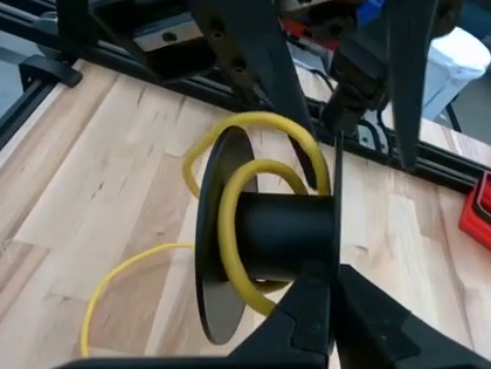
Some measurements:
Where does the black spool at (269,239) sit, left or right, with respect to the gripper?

left

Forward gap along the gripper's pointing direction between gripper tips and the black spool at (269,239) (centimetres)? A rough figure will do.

around 1 cm

